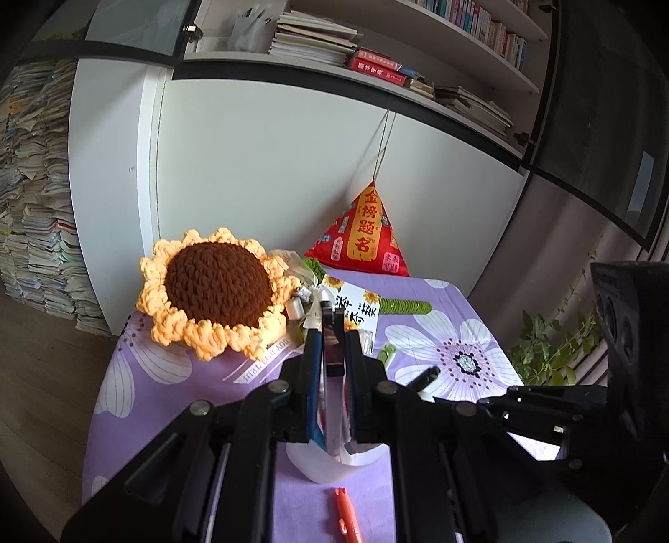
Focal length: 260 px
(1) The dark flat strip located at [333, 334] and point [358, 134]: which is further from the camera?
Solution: point [358, 134]
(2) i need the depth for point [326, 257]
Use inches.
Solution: 20.6
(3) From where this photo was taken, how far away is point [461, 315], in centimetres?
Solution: 44.1
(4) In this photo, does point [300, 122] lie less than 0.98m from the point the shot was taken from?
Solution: yes
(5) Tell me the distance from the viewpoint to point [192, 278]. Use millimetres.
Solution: 244
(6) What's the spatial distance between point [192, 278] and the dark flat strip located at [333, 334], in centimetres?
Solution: 20.1
